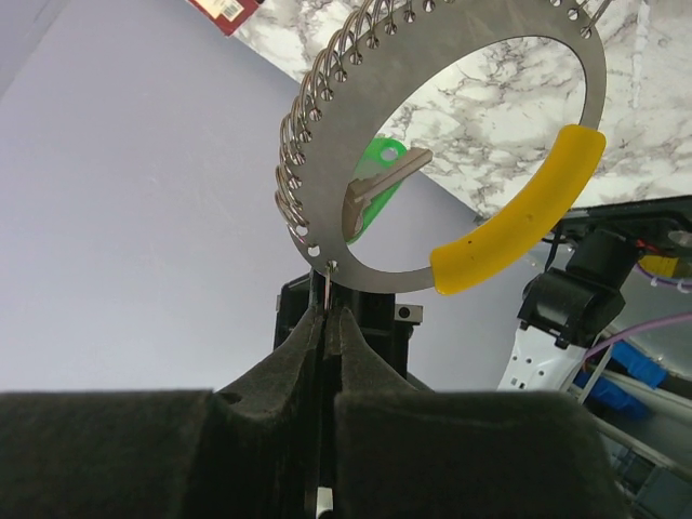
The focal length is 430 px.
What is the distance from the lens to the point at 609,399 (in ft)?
7.686

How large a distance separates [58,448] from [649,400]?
2816 millimetres

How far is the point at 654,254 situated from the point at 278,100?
22.91 inches

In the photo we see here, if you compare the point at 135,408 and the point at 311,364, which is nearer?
the point at 135,408

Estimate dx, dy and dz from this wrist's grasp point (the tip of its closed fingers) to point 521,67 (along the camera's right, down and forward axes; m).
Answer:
(0.151, -0.179, 0.200)

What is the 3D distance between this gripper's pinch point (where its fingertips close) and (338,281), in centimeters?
1.3

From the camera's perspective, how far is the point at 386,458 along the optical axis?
0.101 ft

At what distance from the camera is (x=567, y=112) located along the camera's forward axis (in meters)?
0.366

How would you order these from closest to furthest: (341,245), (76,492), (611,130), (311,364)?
(76,492)
(311,364)
(341,245)
(611,130)

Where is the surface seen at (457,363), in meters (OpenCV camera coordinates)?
(0.205, 0.191, 0.794)

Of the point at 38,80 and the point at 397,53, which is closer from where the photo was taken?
the point at 397,53

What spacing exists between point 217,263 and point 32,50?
16.71 inches

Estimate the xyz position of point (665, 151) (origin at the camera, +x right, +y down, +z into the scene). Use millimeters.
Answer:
(256, -88, 339)

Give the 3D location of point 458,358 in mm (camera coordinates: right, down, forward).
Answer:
(207, 181, 794)

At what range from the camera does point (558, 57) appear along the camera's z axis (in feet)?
1.040

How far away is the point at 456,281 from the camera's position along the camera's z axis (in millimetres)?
155

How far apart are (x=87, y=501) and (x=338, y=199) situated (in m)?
0.117

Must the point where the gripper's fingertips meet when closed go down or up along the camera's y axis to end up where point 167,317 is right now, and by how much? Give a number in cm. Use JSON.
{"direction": "down", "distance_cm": 7.4}

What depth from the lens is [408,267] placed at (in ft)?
2.507

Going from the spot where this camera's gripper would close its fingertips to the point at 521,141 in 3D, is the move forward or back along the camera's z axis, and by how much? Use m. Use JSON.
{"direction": "forward", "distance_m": 0.300}

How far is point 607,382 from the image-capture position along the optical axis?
7.717 feet

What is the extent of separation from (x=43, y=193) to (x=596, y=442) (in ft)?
2.645

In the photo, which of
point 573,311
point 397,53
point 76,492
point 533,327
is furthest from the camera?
point 533,327

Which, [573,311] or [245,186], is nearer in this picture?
[573,311]

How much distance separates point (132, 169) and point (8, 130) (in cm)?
18.6

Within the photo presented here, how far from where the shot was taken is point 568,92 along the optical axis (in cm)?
34.4

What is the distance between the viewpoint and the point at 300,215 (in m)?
0.140
